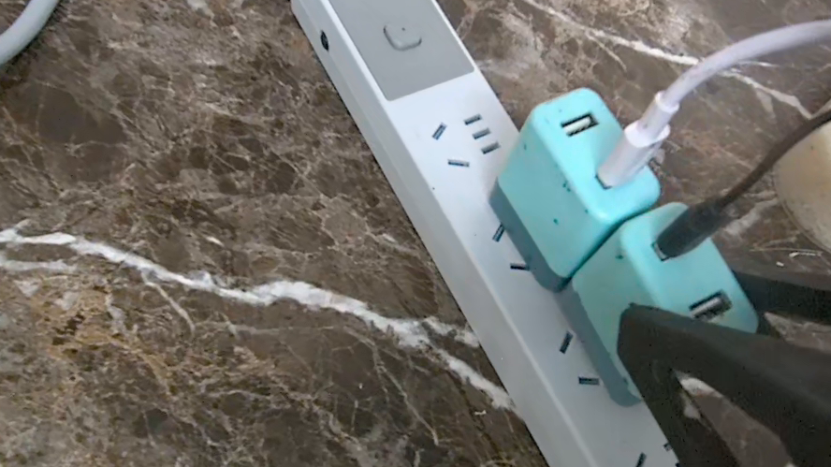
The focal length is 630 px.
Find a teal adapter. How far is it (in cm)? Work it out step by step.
Location: (555, 207)
Edge pixels: (508, 235), (621, 132)
Size in the image = √((621 - 508)² + (235 - 132)²) = 153 px
True size ≈ 4.7 cm
Distance from the camera = focal length × true size / size in the image = 630 × 4.7 / 153 = 19.4 cm
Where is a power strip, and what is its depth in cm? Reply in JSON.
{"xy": [430, 117], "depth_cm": 22.7}
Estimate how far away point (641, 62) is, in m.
0.306
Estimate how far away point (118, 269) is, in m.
0.212
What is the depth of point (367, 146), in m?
0.252
